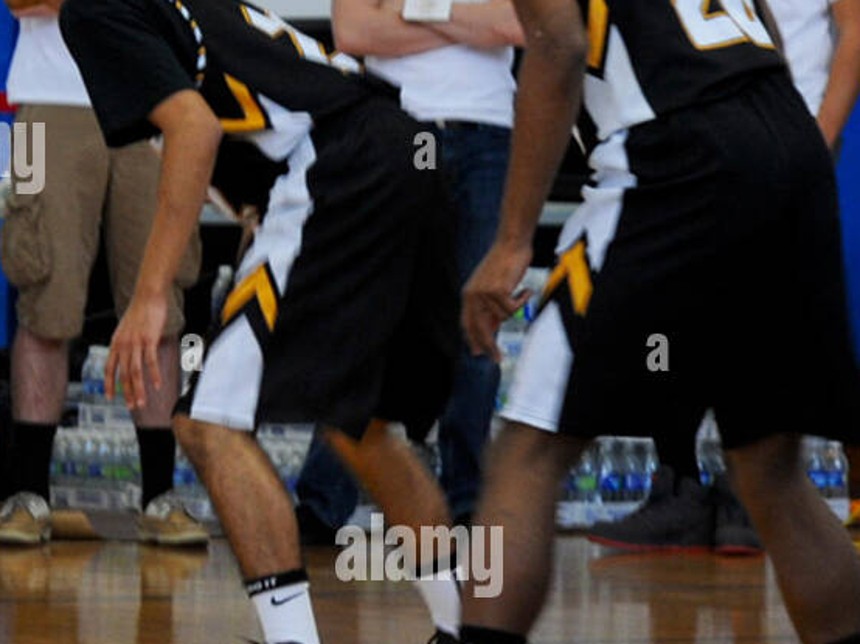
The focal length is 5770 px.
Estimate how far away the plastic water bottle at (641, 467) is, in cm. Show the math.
Opposite edges: (637, 439), (643, 500)
Physical size ≈ 19.1 cm
Size in pixels = √((643 - 637)² + (500 - 439)²) = 61 px
Distance from the camera = focal length × physical size / size in pixels = 5770 × 19.1 / 61 = 1806.7 cm
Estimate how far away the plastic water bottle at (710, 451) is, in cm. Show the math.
Opposite edges: (706, 418), (716, 482)
Physical size ≈ 19.1 cm
Size in pixels = √((716 - 706)² + (482 - 418)²) = 65 px
Distance from the camera = focal length × physical size / size in pixels = 5770 × 19.1 / 65 = 1695.5 cm
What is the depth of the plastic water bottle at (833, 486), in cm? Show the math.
Opposite edges: (837, 442), (839, 519)
Physical size ≈ 24.0 cm
Size in pixels = √((839 - 837)² + (519 - 442)²) = 77 px
Distance from the camera = focal length × physical size / size in pixels = 5770 × 24.0 / 77 = 1798.4 cm
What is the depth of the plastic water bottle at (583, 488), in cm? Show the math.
Opposite edges: (592, 448), (570, 526)
Physical size ≈ 25.2 cm
Size in pixels = √((592 - 570)² + (526 - 448)²) = 81 px
Distance from the camera = focal length × physical size / size in pixels = 5770 × 25.2 / 81 = 1795.1 cm
